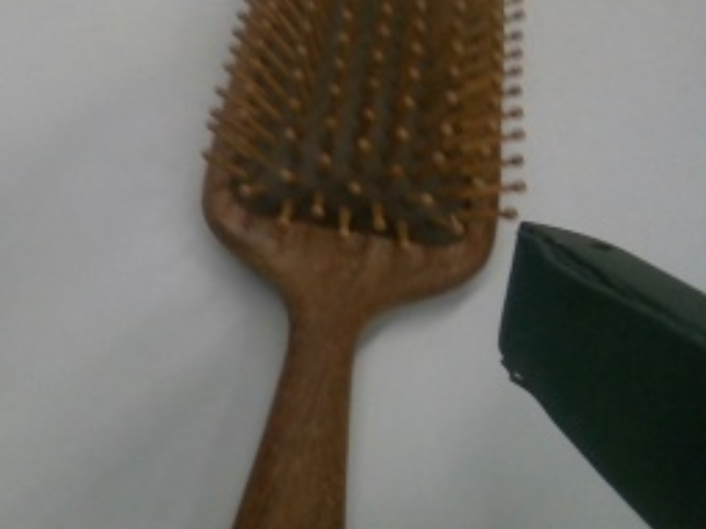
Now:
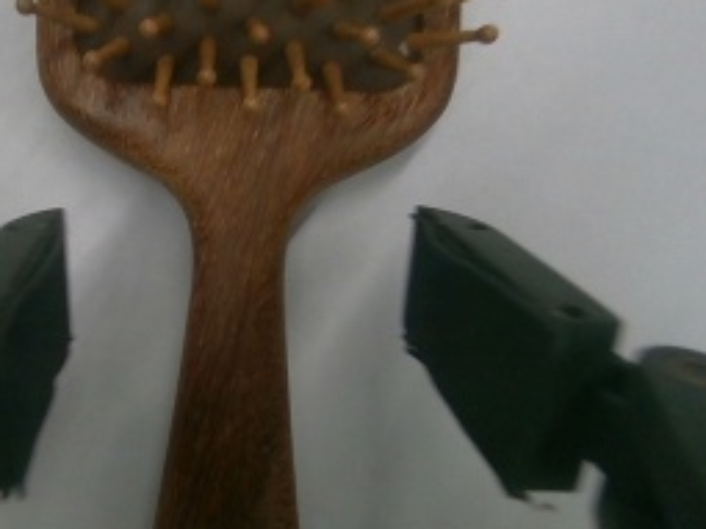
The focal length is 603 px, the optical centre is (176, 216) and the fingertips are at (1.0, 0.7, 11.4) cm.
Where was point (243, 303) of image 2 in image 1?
[321, 373]
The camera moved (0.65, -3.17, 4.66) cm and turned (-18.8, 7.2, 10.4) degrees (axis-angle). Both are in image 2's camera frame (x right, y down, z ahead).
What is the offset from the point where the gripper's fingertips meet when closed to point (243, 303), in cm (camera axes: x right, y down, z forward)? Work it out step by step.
In image 1: (321, 373)
Lens distortion: small
With the camera's turn undone = (321, 373) rotated by (18.8, -7.2, -10.4) degrees = (247, 151)
Disparity in y = 151 - 303 = -152 px
Pixels from centre = 151 - 216 = -65 px
Depth = (focal length * move down - pixels from centre * move ahead) / disparity = (603 * (-3.17) - (-65) * 4.66) / (-152) = (-1911.51 - (-302.9)) / (-152) = -1608.61 / (-152) = 10.6 cm
Right of the camera = (x - centre x) * depth / focal length = (243 - 176) * 10.6 / 603 = 1.2 cm
Down from the camera = (y - centre y) * depth / focal length = (303 - 216) * 10.6 / 603 = 1.5 cm
From the fingertips = (right, down, depth) - fingertips = (1.2, 1.5, 10.6) - (1.0, 0.7, 11.4) = (0.2, 0.8, -0.8) cm
If I closed now, would that point be between the fingertips? yes
